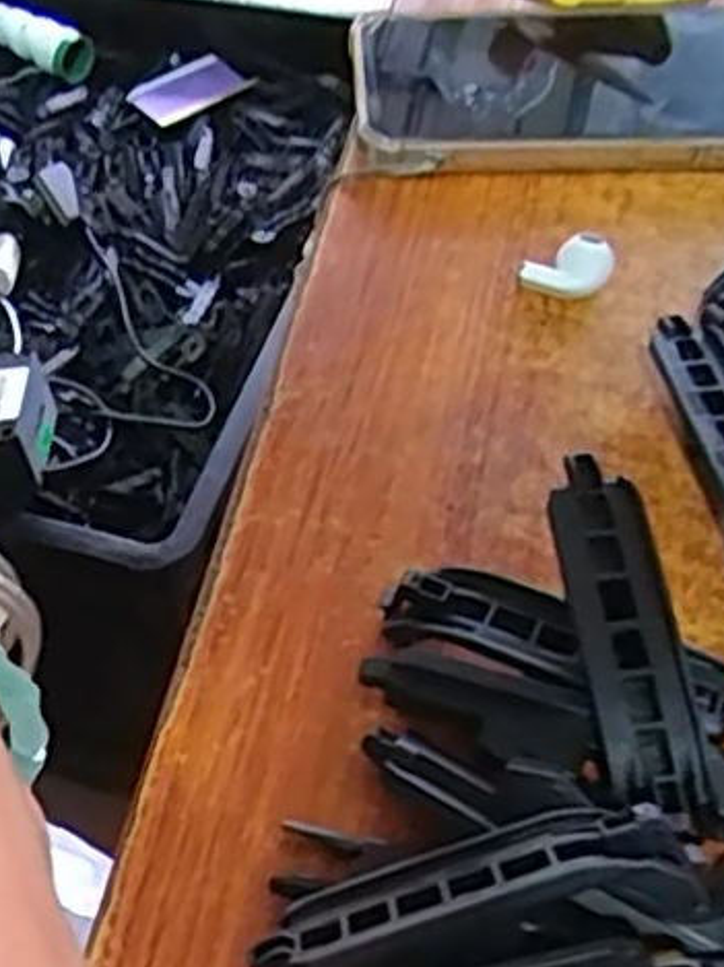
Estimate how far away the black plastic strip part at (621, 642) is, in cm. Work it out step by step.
Opposite edges: (589, 454), (672, 818)
Real size ≈ 7.1 cm
Apparent size = √((672 − 589)² + (818 − 454)²) = 373 px
Focal length ≈ 1170 px
Distance = focal length × real size ÷ apparent size = 1170 × 7.1 ÷ 373 = 22.3 cm
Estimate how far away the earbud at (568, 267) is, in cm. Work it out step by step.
Opposite edges: (525, 289), (610, 244)
Real size ≈ 2.6 cm
Apparent size = √((610 − 525)² + (289 − 244)²) = 96 px
Distance = focal length × real size ÷ apparent size = 1170 × 2.6 ÷ 96 = 31.7 cm
